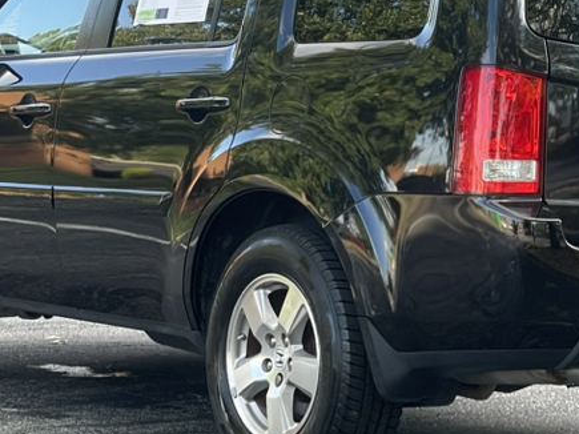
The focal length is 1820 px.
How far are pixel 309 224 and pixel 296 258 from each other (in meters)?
0.17

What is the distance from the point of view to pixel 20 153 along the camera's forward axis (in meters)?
6.95

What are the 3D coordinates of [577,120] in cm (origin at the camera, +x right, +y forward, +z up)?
(83, 521, 28)

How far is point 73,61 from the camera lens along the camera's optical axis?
6.78 meters

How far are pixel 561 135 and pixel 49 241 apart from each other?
2.36 m

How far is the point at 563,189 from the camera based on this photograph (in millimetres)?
5190

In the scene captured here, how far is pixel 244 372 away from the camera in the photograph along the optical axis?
5.96m

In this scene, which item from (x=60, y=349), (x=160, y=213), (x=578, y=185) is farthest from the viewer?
(x=60, y=349)

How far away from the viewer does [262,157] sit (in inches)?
229

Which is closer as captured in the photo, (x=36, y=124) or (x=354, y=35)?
(x=354, y=35)

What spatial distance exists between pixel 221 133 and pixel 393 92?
80cm

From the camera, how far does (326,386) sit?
557cm

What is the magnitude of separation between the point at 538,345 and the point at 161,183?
63.8 inches

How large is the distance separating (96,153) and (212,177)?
27.4 inches

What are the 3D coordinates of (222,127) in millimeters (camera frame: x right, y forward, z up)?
(-219, 6025, 296)

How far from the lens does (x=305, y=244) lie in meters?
5.69

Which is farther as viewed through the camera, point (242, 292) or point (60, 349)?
point (60, 349)

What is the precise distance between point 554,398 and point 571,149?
9.21 feet

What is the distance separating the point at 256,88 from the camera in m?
5.93

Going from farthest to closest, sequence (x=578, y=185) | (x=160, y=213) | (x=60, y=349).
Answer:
(x=60, y=349), (x=160, y=213), (x=578, y=185)

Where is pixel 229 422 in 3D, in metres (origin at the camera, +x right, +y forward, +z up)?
(-0.19, 5.98, -0.67)

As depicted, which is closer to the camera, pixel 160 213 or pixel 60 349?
pixel 160 213

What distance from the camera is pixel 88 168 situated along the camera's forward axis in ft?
21.6
